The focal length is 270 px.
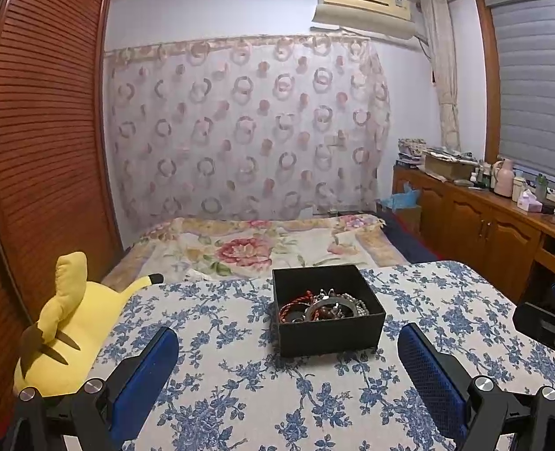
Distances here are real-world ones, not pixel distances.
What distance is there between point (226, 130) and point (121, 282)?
58.95 inches

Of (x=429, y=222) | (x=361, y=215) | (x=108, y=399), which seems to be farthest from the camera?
(x=429, y=222)

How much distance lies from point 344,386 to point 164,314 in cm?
28.9

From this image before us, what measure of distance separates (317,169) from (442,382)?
7.307 ft

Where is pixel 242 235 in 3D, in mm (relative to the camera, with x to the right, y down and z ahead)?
(-180, 53, 1412)

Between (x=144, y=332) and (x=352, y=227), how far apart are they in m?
1.272

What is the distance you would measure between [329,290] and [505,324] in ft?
1.019

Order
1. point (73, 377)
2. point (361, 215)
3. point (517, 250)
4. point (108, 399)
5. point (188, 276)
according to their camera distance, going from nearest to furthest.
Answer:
point (108, 399), point (73, 377), point (188, 276), point (517, 250), point (361, 215)

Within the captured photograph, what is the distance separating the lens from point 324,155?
7.146 ft

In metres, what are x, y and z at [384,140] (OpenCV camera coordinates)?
(0.918, -0.754, 2.163)

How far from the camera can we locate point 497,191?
1.340 m

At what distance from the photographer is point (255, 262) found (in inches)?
44.76

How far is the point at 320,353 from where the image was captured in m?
0.306

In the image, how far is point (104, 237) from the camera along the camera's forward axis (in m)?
1.100

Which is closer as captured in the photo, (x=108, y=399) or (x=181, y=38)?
(x=108, y=399)

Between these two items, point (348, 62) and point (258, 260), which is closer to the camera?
point (258, 260)

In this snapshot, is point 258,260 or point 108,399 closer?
point 108,399

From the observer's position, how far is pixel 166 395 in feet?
0.801

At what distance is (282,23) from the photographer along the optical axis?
1.789 m

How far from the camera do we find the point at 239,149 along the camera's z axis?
2.091 meters

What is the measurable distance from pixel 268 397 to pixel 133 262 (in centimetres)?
99.3

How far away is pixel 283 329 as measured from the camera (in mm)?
287

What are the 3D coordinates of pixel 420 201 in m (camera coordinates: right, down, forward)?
(1.111, -0.209, 1.925)
